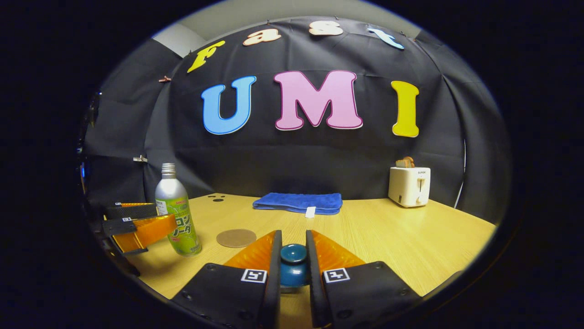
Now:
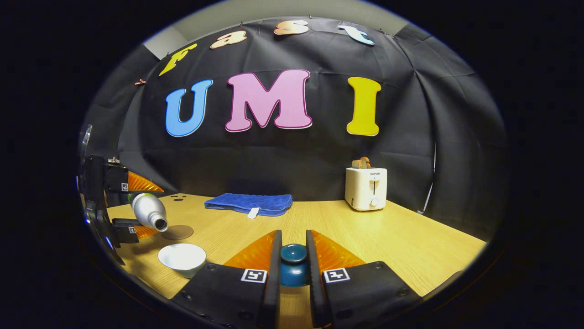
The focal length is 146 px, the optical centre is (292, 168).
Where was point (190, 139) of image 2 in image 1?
[233, 137]
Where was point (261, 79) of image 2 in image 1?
[309, 78]
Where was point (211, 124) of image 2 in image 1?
[257, 122]
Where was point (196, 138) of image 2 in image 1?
[240, 136]
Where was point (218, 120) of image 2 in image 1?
[264, 118]
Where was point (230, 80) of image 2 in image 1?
[276, 77]
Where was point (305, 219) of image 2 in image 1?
[362, 216]
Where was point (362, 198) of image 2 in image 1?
[410, 195]
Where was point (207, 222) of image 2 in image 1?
[265, 224]
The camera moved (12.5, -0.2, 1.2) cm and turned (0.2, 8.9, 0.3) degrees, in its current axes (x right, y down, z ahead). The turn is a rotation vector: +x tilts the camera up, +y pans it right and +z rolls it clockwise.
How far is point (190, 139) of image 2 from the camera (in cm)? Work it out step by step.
In image 1: (233, 137)
Lens distortion: too large to triangulate
Depth ≈ 58.1 cm
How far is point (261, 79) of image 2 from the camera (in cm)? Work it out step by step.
In image 1: (309, 78)
Lens distortion: too large to triangulate
Depth ≈ 51.9 cm
